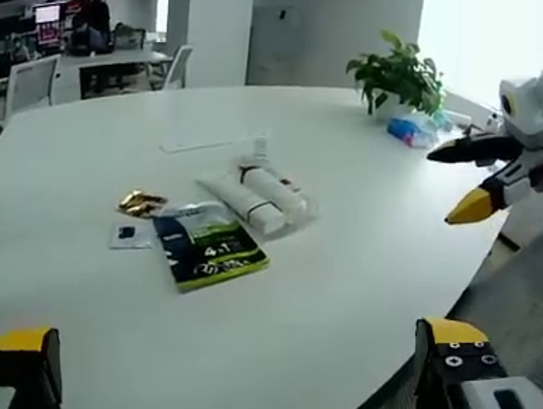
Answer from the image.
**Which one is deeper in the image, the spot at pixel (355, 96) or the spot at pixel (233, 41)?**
spot at pixel (233, 41)

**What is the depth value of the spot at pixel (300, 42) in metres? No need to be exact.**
3.2

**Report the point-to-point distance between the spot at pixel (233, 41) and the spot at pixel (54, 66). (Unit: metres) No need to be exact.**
2.0

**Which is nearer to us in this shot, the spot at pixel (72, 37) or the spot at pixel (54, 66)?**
spot at pixel (54, 66)

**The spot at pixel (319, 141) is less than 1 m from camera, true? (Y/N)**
Y.

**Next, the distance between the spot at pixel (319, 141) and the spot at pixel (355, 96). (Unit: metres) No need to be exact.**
0.9

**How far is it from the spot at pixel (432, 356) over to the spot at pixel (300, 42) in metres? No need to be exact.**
3.7

